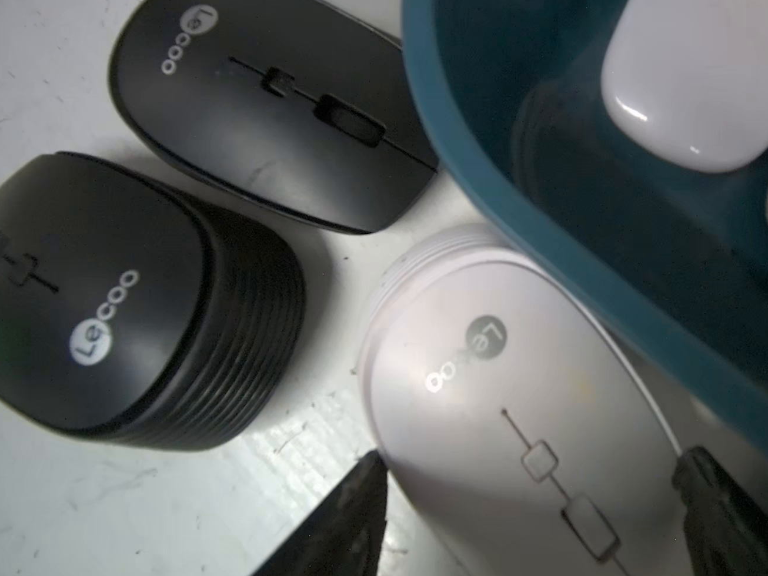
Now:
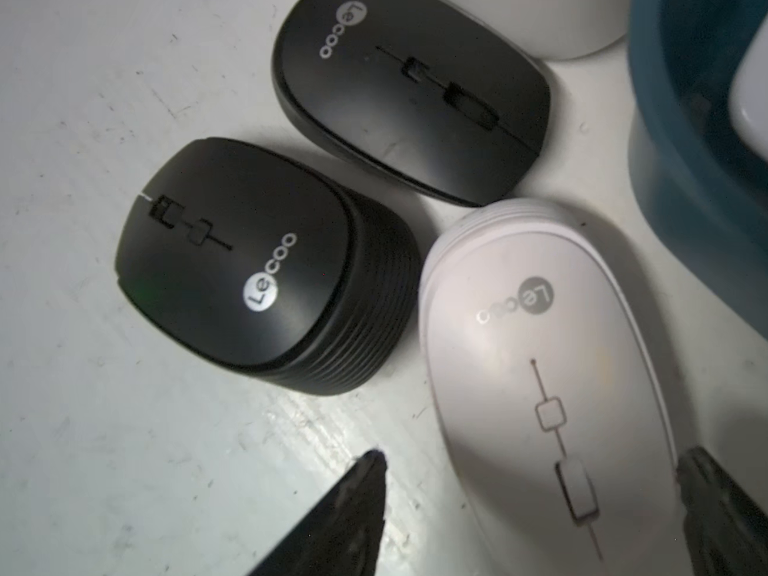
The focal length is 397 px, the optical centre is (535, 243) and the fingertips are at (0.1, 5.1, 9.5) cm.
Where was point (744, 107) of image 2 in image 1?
[617, 95]
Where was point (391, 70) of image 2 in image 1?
[249, 84]
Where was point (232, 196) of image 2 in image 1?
[60, 227]
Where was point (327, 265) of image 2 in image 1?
[177, 305]
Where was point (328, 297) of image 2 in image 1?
[174, 341]
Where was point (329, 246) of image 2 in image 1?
[180, 282]
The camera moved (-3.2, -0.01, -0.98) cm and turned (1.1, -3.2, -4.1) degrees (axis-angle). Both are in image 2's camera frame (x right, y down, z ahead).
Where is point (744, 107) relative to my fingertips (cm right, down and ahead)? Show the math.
Same point in image 1: (617, 95)
Lens distortion: small
With the camera's turn undone = (617, 95) rotated by (-1.1, 3.2, 4.1) degrees = (650, 109)
Parallax in x = 650 − 744 = -94 px
Pixels from centre = 650 − 535 = 115 px
Depth = (focal length × move right − pixels from centre × move ahead) / parallax = (397 × (-3.2) − 115 × (-0.98)) / (-94) = (-1270.4 − (-112.7)) / (-94) = -1157.7 / (-94) = 12.3 cm
Right of the camera ≈ 6.5 cm
Down from the camera ≈ -4.0 cm
From the fingertips = (right, down, depth) − fingertips = (6.5, -4.0, 12.3) − (0.1, 5.1, 9.5) = (6.4, -9.1, 2.8) cm
Between the fingers? no
